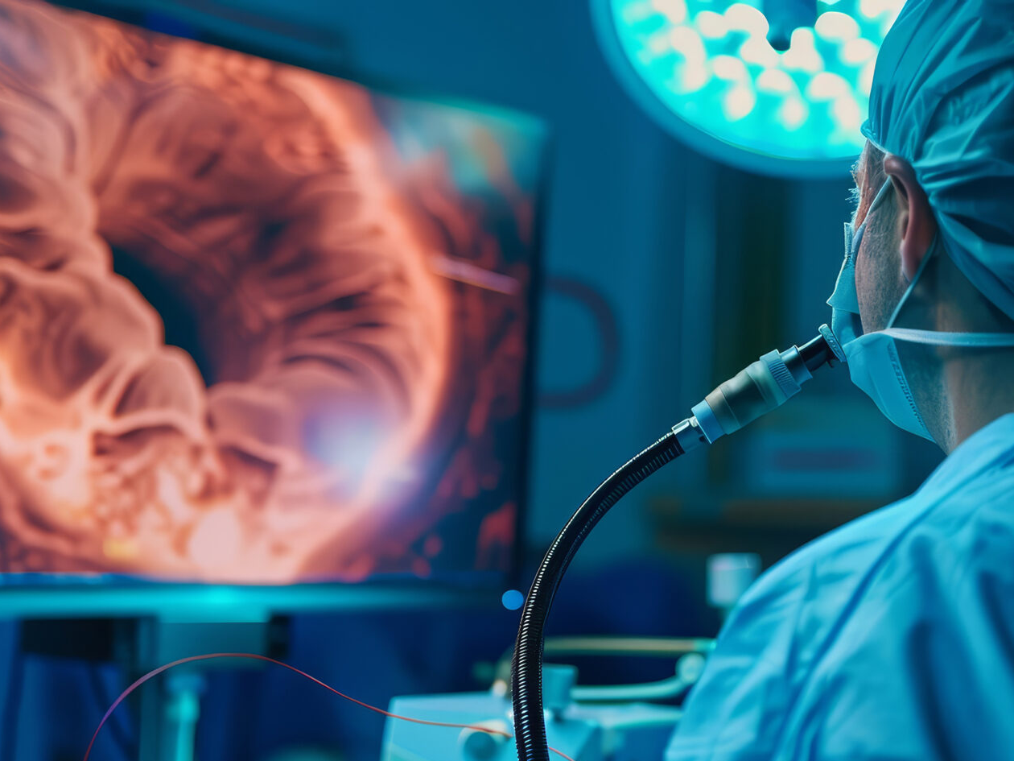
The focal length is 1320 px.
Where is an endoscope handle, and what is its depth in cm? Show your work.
Position in the image: (759, 388)
Opposite edges: (678, 438), (836, 339)
Apparent span = √((836 - 678)² + (438 - 339)²) = 186 px
True span ≈ 9.9 cm
Depth = focal length · true span / apparent span = 1320 · 9.9 / 186 = 70.3 cm
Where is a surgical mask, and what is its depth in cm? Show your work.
Position in the image: (883, 348)
Opposite edges: (846, 225), (932, 438)
Apparent span = √((932 - 846)² + (438 - 225)²) = 230 px
True span ≈ 11.8 cm
Depth = focal length · true span / apparent span = 1320 · 11.8 / 230 = 67.7 cm
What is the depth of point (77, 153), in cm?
80.5
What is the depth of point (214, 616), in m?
0.849
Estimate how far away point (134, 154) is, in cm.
83.0
